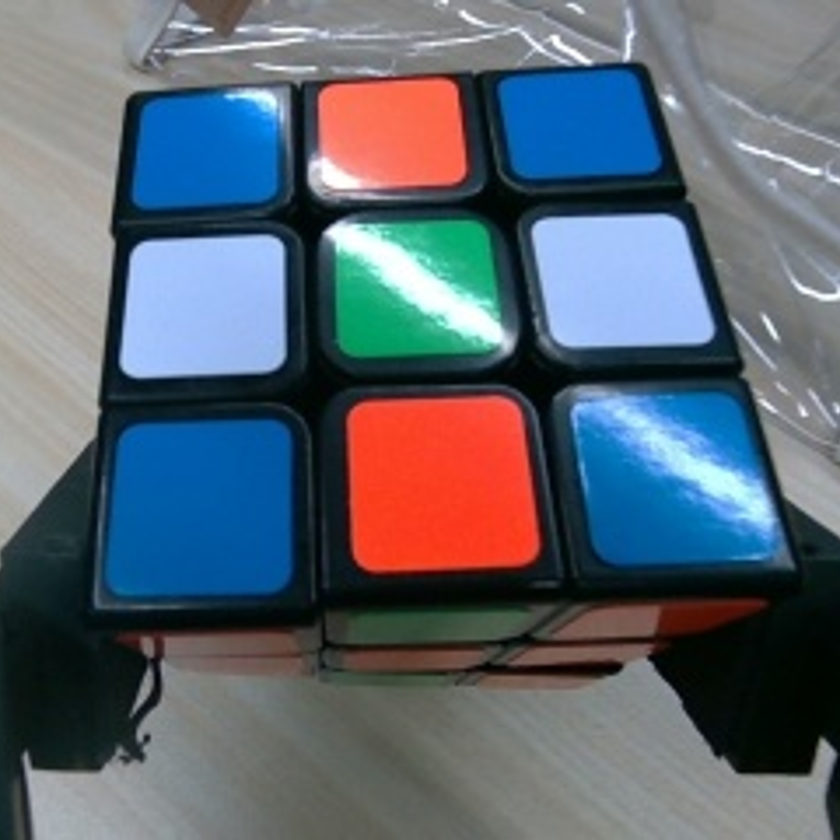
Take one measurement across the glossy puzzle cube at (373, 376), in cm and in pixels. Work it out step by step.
True size: about 5.9 cm
Edge pixels: (106, 376), (736, 376)
Apparent size = 736 - 106 = 630 px
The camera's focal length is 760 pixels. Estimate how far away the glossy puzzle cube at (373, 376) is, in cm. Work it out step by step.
Distance from the camera = focal length * true size / apparent size = 760 * 5.9 / 630 = 7.1 cm
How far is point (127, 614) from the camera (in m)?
0.06
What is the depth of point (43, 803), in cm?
14.5
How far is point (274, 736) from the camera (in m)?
0.15
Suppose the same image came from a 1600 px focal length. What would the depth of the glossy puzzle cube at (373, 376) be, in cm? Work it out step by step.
Distance from the camera = focal length * true size / apparent size = 1600 * 5.9 / 630 = 15.0 cm
